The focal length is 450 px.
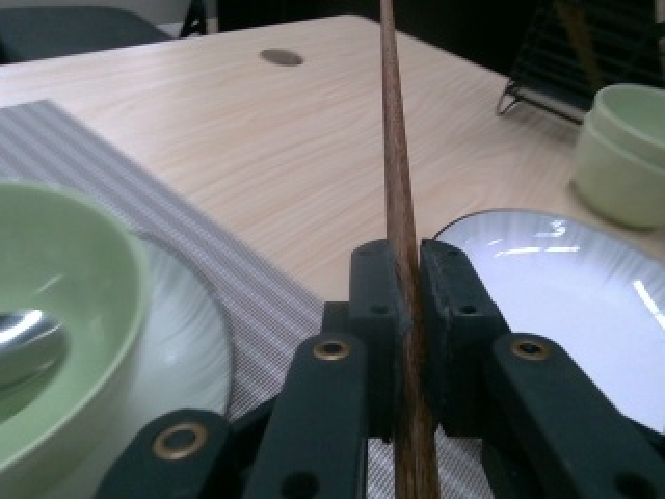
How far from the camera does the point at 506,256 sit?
276 millimetres

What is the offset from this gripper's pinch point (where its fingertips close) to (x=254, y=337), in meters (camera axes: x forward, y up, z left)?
(0.116, -0.037, 0.056)

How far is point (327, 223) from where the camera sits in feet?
1.003

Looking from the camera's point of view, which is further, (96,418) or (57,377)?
(57,377)

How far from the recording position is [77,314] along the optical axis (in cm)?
19.4

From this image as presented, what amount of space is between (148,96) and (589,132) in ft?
1.208

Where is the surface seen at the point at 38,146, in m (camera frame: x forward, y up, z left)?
(0.318, 0.070, 0.199)

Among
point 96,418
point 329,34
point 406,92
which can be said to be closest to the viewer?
point 96,418

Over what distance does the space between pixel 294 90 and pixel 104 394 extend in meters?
0.378

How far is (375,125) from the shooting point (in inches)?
16.80

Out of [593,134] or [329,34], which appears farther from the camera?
[329,34]

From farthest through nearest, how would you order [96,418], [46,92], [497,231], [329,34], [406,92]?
[329,34], [406,92], [46,92], [497,231], [96,418]

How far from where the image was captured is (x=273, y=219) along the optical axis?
29.9 centimetres

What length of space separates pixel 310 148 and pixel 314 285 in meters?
0.155

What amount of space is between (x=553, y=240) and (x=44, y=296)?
0.277m

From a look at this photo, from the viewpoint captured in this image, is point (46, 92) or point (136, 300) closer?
point (136, 300)

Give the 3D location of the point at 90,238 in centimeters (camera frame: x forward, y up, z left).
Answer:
(17.7, 0.4, 9.2)

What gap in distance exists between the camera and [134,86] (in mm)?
404

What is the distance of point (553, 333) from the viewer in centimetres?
24.9

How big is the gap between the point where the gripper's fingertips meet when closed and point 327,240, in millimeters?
182

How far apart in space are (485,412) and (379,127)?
0.379 meters

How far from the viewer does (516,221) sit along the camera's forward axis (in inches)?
10.98

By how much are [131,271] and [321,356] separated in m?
0.112

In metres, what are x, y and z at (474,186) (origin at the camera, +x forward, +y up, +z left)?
(0.376, 0.054, -0.121)

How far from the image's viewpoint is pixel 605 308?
26.7 cm

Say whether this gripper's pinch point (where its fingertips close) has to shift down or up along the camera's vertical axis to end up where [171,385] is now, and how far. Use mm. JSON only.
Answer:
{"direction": "down", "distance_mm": 50}

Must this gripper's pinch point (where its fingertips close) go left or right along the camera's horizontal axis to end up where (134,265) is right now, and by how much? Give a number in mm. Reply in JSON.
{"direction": "left", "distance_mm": 84}
